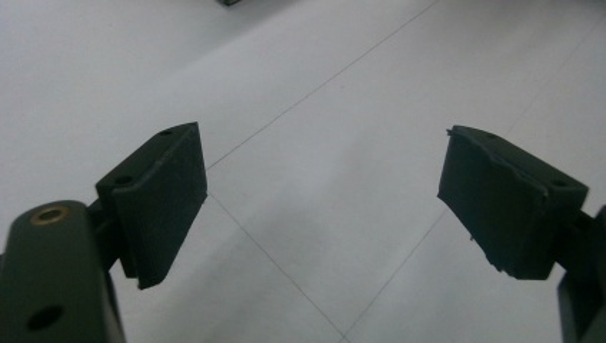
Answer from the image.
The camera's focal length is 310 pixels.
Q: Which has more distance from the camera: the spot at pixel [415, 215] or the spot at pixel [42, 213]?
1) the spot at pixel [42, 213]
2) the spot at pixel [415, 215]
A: 2)
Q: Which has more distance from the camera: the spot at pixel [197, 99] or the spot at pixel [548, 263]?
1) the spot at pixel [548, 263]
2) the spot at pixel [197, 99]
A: 2)
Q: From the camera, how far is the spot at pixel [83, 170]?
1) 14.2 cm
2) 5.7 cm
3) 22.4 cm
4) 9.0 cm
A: 1)
